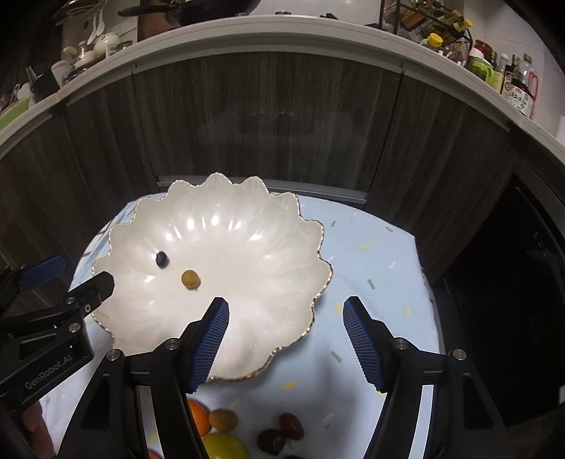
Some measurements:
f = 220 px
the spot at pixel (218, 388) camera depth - 18.3 centimeters
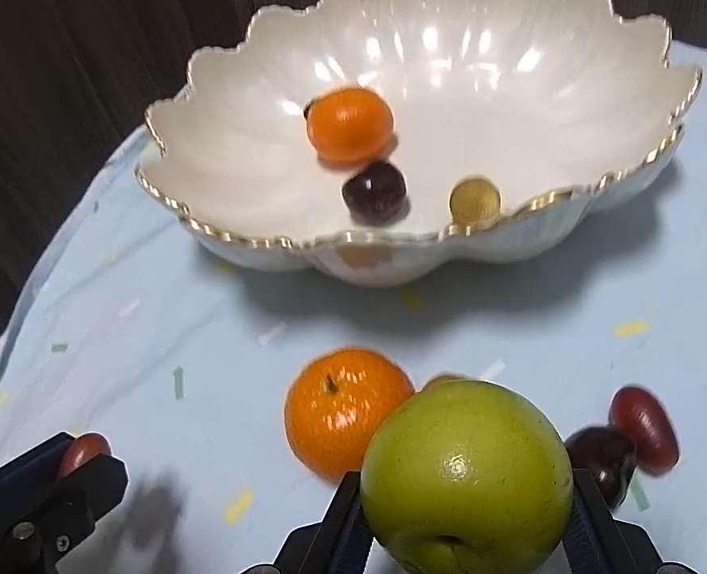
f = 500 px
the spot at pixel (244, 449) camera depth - 18.6 centimeters
